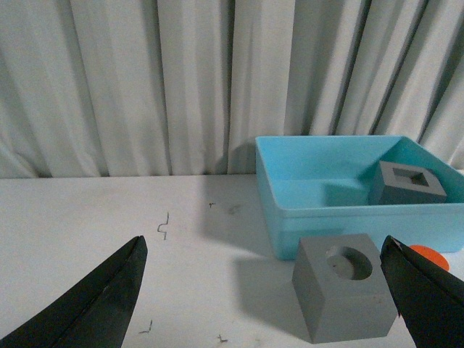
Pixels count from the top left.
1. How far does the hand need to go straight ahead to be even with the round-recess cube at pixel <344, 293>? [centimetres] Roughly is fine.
Roughly 11 cm.
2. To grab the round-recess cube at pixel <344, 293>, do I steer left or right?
Right.
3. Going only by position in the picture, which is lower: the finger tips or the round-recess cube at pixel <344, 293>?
The round-recess cube at pixel <344, 293>.
